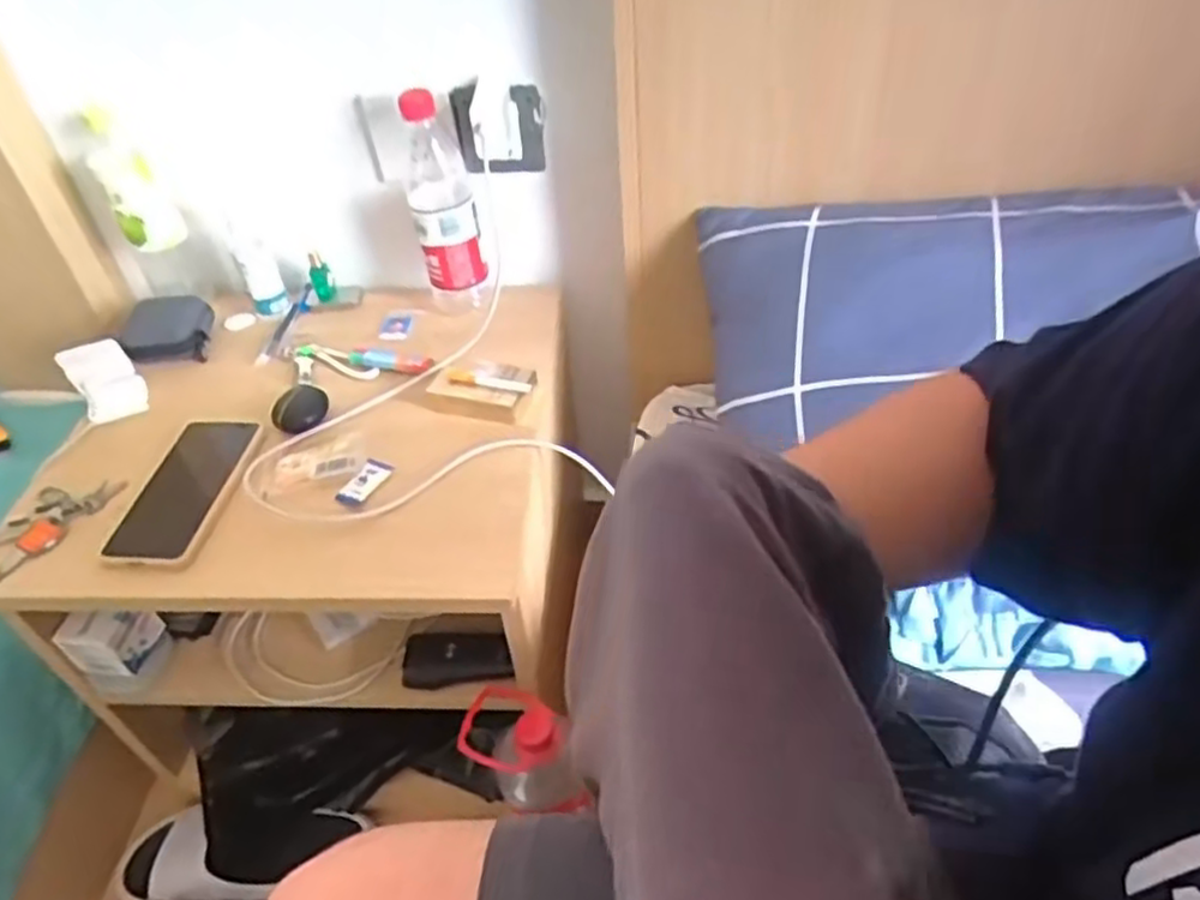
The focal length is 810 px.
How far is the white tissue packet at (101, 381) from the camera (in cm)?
77.2
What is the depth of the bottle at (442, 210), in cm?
81.9
